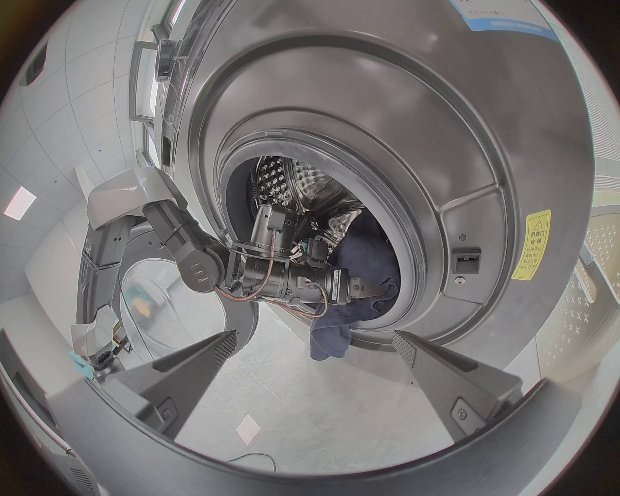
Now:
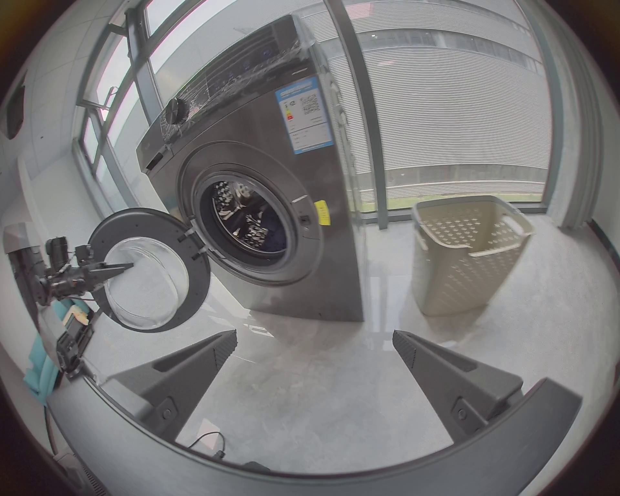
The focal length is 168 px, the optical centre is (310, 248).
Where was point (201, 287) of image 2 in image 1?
[243, 325]
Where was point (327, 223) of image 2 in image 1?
[528, 278]
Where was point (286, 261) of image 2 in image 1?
[384, 324]
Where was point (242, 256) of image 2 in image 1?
hidden
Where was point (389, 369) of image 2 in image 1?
out of view
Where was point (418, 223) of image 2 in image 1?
out of view
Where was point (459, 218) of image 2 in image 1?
out of view
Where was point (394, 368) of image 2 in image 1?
out of view
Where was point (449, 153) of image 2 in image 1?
out of view
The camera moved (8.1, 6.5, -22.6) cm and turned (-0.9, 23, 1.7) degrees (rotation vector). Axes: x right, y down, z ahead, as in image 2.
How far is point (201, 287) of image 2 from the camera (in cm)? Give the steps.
In image 1: (243, 325)
Lens distortion: too large to triangulate
Depth by eye ≈ 52.5 cm
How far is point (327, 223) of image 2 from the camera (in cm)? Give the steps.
In image 1: (528, 278)
Lens distortion: too large to triangulate
Depth by eye ≈ 34.2 cm
